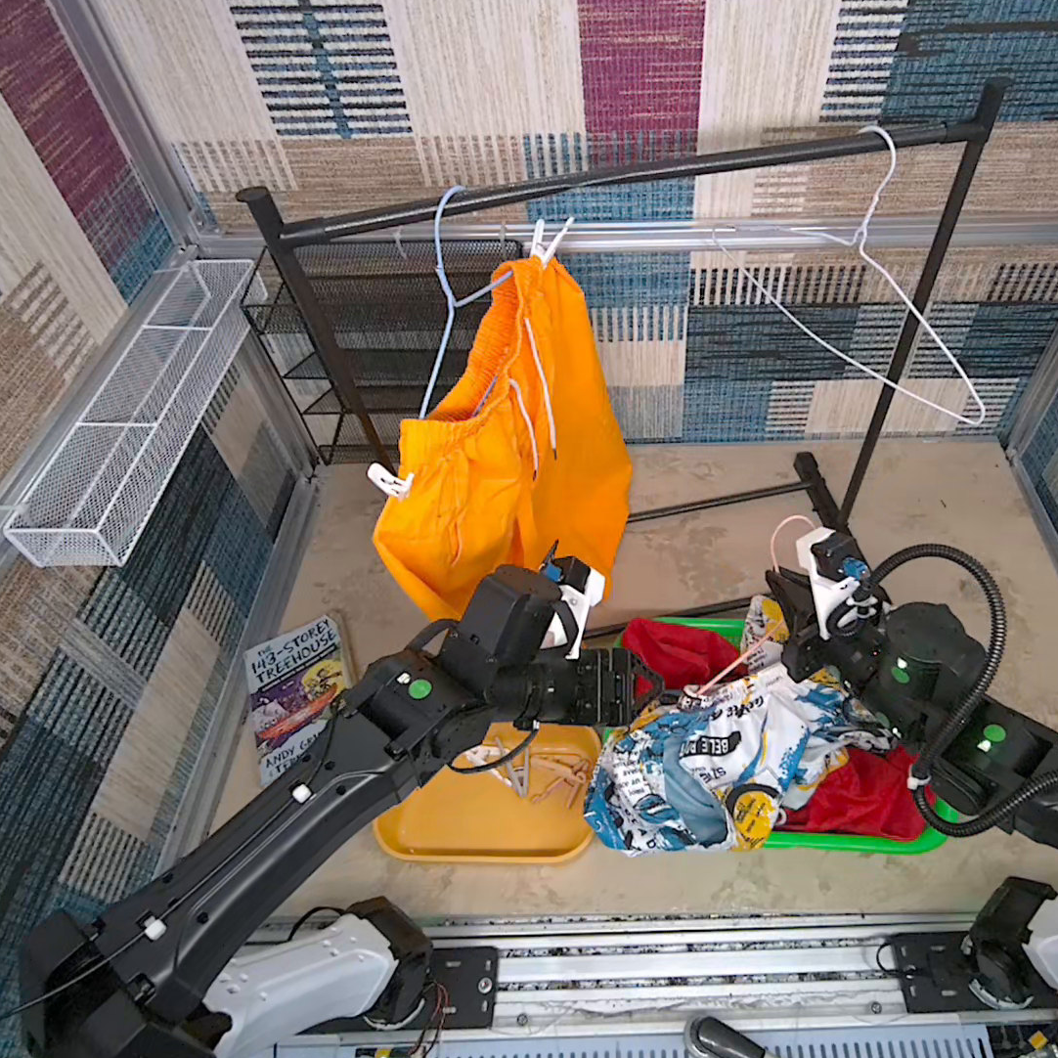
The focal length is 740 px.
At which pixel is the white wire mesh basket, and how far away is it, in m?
(95, 496), 0.721 m
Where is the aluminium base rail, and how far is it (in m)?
(837, 1003), 0.742 m
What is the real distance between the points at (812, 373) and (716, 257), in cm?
26.3
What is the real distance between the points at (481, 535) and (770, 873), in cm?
48.6
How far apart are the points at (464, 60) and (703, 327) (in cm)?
46.2
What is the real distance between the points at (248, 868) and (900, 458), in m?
1.068
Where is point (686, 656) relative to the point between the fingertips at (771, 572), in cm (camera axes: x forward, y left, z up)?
13.9, 7.4, -11.0
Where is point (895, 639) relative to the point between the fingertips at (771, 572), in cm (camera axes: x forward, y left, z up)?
-18.9, -5.8, -3.6
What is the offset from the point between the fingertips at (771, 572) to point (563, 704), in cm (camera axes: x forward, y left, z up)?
-11.2, 19.7, -10.4
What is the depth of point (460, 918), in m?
0.814
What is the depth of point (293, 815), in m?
0.451
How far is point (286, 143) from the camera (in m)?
0.870
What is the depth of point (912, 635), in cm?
55.4
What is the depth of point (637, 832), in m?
0.719
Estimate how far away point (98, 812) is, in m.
0.778
